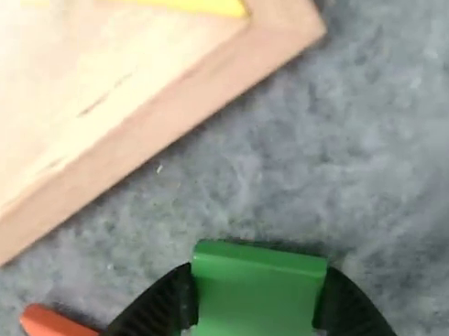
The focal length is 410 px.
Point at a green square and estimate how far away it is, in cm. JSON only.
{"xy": [257, 293], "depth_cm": 11.4}
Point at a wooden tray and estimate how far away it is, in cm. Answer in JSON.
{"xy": [74, 96], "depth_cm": 9.9}
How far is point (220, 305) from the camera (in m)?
0.12
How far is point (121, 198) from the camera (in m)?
0.12
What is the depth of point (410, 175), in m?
0.10
